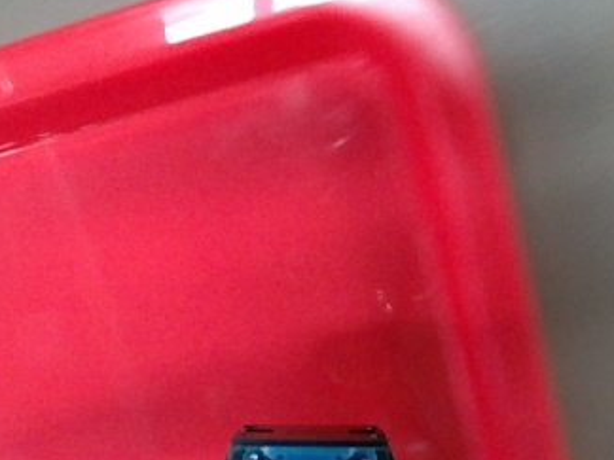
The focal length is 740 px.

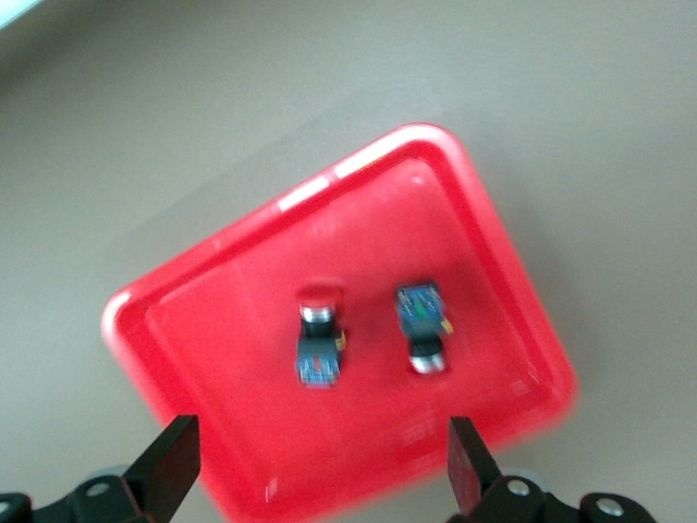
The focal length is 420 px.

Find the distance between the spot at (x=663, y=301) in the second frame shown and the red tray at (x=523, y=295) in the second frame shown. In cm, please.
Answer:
12.1 centimeters
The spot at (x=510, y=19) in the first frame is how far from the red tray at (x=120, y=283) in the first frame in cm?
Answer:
13.7 centimeters
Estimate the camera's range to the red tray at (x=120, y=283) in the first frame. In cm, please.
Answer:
22.8 centimeters
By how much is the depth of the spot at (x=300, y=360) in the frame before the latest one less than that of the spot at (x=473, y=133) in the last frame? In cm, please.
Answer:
9.3 centimeters
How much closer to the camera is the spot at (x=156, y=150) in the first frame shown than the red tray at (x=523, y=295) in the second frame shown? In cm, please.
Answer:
9.8 centimeters
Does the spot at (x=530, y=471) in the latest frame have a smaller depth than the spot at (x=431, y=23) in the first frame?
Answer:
no
